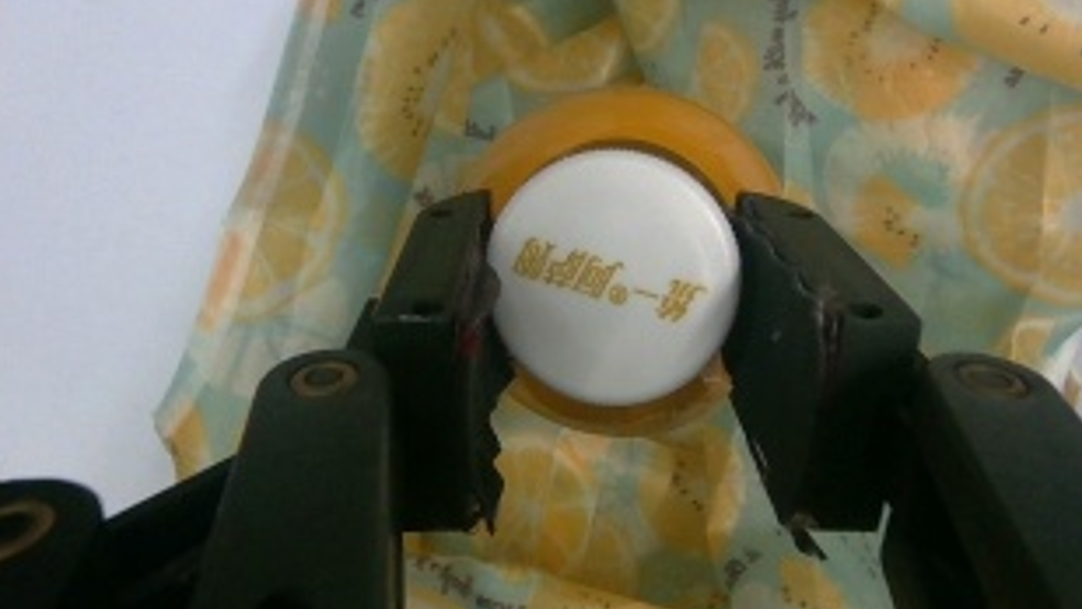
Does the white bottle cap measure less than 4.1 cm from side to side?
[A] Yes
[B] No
A
